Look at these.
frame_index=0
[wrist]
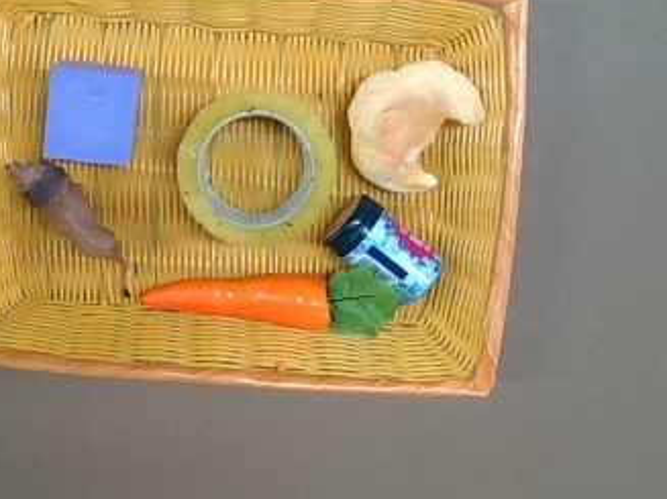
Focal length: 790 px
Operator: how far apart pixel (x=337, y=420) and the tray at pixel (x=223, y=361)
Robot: Approximately 12 centimetres
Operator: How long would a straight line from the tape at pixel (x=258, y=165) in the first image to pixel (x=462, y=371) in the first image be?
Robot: Approximately 21 centimetres
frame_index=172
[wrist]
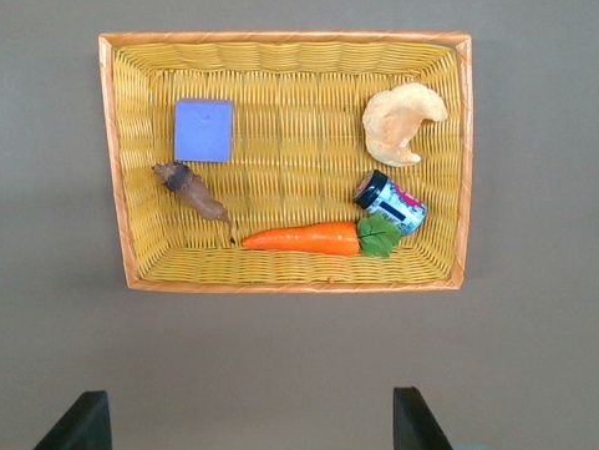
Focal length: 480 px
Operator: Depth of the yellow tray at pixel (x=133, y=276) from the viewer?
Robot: Approximately 54 centimetres
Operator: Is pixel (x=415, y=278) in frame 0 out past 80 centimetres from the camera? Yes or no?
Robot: No
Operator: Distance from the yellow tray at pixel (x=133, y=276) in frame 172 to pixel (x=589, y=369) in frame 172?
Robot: Approximately 60 centimetres
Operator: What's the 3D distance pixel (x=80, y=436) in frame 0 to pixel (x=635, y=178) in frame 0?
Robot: Approximately 48 centimetres
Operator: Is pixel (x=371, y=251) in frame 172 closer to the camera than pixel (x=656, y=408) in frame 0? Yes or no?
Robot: Yes
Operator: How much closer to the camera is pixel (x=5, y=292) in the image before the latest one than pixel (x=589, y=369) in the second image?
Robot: 9 centimetres
